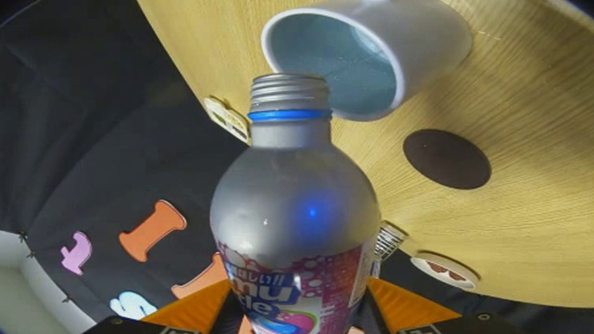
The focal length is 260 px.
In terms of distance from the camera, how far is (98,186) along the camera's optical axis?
69.5cm

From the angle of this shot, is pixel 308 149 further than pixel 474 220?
No

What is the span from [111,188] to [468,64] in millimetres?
933

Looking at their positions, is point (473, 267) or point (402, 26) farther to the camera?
point (473, 267)

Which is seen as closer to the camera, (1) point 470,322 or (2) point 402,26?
(1) point 470,322

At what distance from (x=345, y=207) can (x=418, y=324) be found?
0.207 ft

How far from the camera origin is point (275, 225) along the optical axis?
0.262ft

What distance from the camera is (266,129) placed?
0.296 feet

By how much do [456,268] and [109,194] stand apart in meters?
0.96

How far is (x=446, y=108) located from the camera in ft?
0.60

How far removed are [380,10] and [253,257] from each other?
12.2 cm

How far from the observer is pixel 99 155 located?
721 millimetres

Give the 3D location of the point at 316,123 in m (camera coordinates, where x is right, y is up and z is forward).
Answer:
(0.007, 0.018, 0.091)

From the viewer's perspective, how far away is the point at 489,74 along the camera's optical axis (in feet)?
0.42

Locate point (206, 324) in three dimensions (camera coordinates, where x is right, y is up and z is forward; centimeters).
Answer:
(-3.6, -7.0, 8.1)

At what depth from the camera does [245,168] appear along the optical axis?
0.299 ft

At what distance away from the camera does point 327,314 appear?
0.09 meters

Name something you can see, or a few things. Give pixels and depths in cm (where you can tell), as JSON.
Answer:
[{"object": "coaster", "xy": [447, 159], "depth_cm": 22.2}, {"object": "cup", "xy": [380, 47]}]
